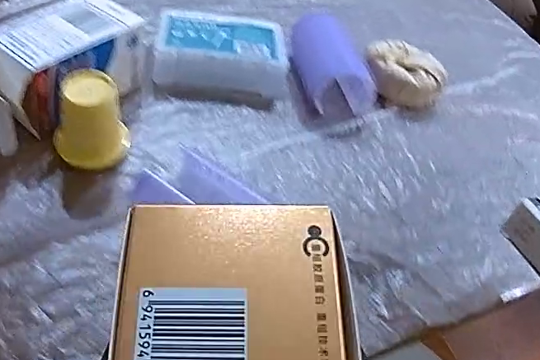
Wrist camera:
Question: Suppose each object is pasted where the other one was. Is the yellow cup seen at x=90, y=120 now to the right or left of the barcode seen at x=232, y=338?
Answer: Right.

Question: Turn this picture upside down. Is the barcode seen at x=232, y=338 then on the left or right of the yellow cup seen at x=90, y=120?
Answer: Left.

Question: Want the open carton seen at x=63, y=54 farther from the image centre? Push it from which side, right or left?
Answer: Right.

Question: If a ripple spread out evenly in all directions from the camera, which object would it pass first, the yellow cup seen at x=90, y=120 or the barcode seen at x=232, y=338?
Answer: The barcode.

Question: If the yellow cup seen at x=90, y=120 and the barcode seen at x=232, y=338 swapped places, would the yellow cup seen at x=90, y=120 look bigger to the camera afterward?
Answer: Yes.

